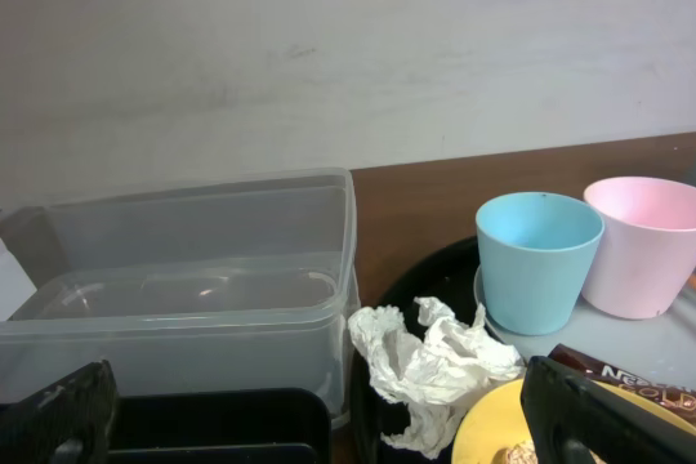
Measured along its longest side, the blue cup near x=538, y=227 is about 101 mm.
